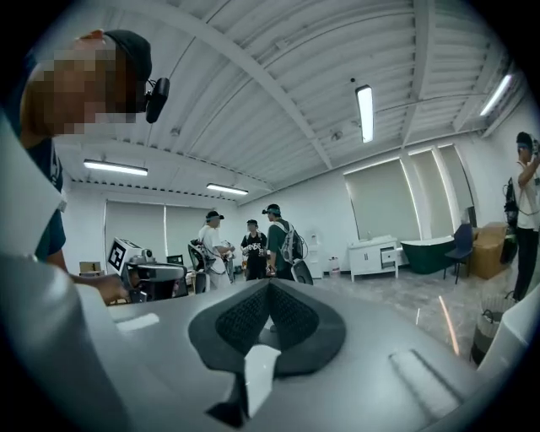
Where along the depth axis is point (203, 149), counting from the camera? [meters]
1.90

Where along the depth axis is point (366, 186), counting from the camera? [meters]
2.63

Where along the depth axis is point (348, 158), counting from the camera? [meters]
2.60

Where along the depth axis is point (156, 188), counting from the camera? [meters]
2.68

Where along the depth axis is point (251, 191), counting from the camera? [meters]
4.28

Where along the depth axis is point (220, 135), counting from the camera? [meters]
1.69

